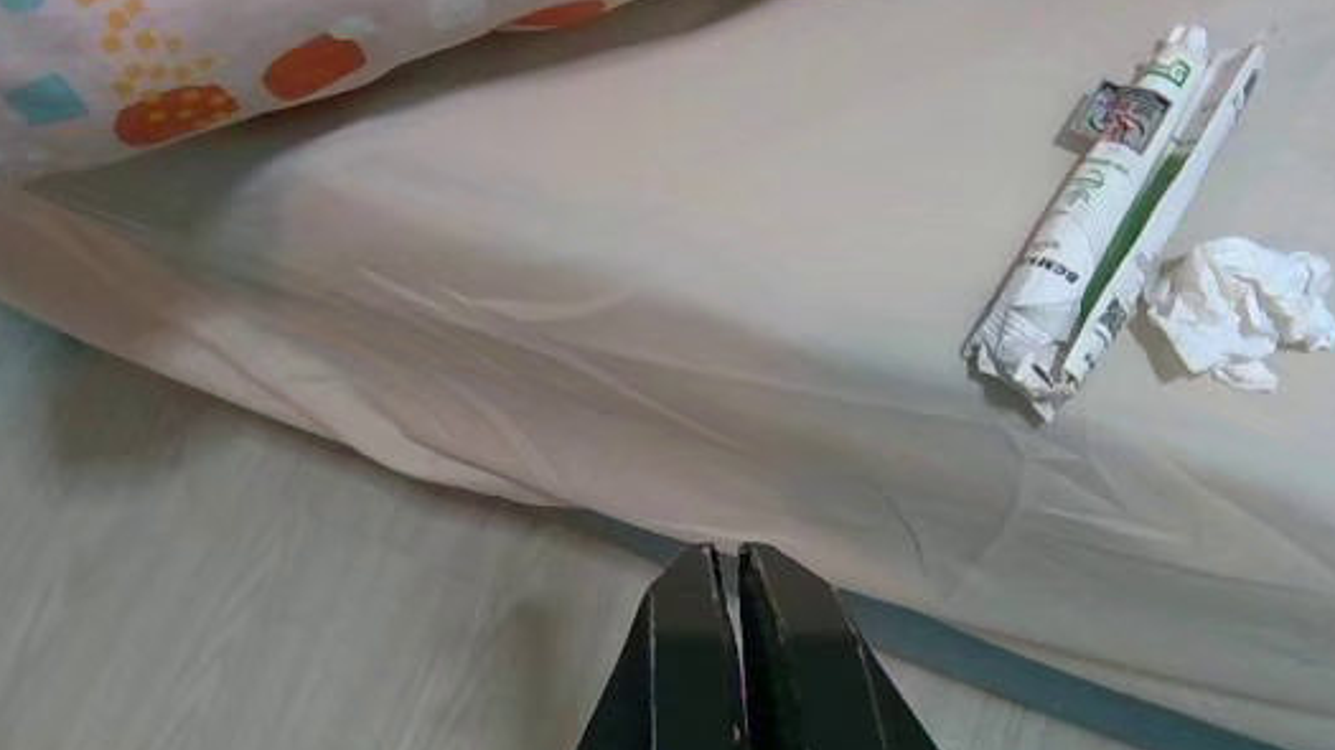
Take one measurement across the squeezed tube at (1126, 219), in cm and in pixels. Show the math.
Actual span ~ 3.5 cm
Endpoints: (1061, 184), (1166, 241)
Span in pixels = sqrt((1166 - 1061)**2 + (241 - 184)**2) = 119 px
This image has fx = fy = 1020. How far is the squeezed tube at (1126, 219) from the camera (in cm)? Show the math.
Distance from the camera = focal length * actual span / span in pixels = 1020 * 3.5 / 119 = 30.0 cm
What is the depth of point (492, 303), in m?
0.364
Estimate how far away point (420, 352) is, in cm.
42.6
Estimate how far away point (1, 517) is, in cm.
79.4
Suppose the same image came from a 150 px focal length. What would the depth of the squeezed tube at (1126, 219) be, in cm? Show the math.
Distance from the camera = focal length * actual span / span in pixels = 150 * 3.5 / 119 = 4.4 cm
